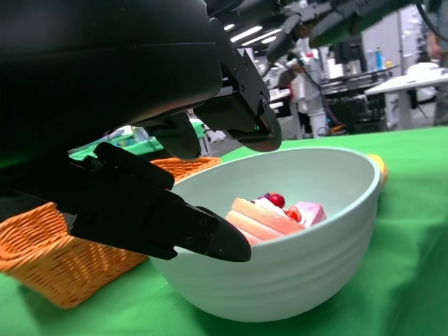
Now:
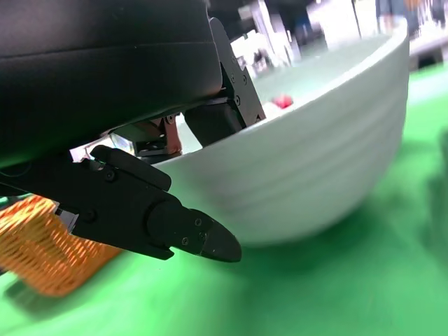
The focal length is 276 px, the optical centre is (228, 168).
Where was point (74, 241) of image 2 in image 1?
[82, 265]
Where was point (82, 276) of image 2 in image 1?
[84, 295]
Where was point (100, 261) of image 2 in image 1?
[102, 282]
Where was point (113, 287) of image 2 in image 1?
[108, 318]
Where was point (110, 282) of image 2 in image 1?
[107, 311]
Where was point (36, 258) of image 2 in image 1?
[48, 278]
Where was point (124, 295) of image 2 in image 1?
[116, 331]
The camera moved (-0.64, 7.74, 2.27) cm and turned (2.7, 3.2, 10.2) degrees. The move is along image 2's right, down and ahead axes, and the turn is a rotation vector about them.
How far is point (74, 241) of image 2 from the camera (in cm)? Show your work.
Match in image 1: (82, 265)
Lens distortion: small
Corrected for the turn = (82, 265) rotated by (-2.7, -3.2, -10.2) degrees = (80, 310)
Parallax in y = 310 − 241 = 69 px
Pixels from centre = 310 − 168 = 142 px
Depth = (focal length × move down − pixels from centre × move ahead) ÷ parallax = (276 × 7.74 − 142 × 2.27) ÷ 69 = (2136.24 − 322.34) ÷ 69 = 1813.9 ÷ 69 = 26.3 cm
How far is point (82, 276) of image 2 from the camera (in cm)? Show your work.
Match in image 1: (84, 295)
Lens distortion: small
Corrected for the turn = (84, 295) rotated by (-2.7, -3.2, -10.2) degrees = (88, 342)
Parallax in y = 342 − 276 = 66 px
Pixels from centre = 342 − 168 = 174 px
Depth = (focal length × move down − pixels from centre × move ahead) ÷ parallax = (276 × 7.74 − 174 × 2.27) ÷ 66 = (2136.24 − 394.98) ÷ 66 = 1741.26 ÷ 66 = 26.4 cm
